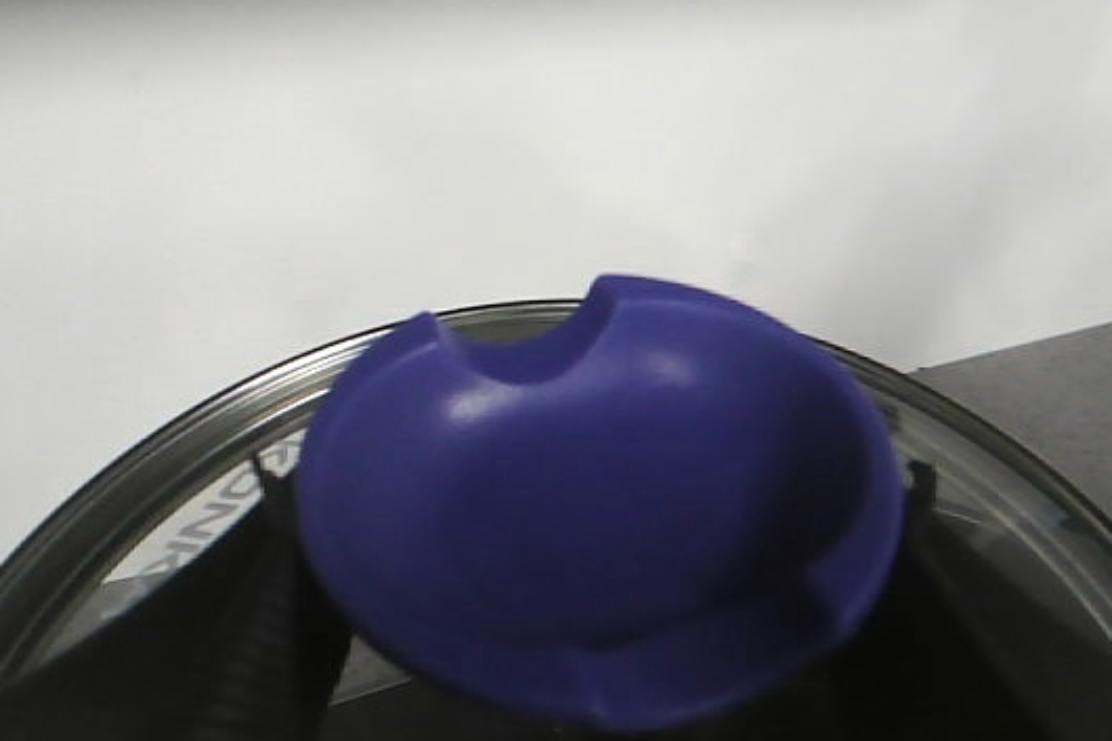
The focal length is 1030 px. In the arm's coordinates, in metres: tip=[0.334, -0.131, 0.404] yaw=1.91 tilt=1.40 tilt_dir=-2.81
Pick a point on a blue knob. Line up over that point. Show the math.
Blue knob: at (596, 496)
Spot straight below the gripper: (593, 527)
Gap right in the picture ≈ 0.000 m
Gap up in the picture ≈ -0.004 m
Picture right, in the arm's axes = (cos(yaw), sin(yaw)) = (cos(1.91), sin(1.91)) = (-0.333, 0.943)
Picture up, in the arm's axes = (-sin(yaw), cos(yaw)) = (-0.943, -0.333)
Move = gap right × picture right + gap up × picture up = 0.000 × (-0.333, 0.943) + (-0.004) × (-0.943, -0.333) = (0.004, 0.001) m
Goal = tip + move = (0.334, -0.131) + (0.004, 0.001) = (0.338, -0.130) m
Distance to move = √(0.004² + 0.001²) = 0.004 m
Lined up before moving (within 0.02 m)? 0.004 < 0.02, so yes
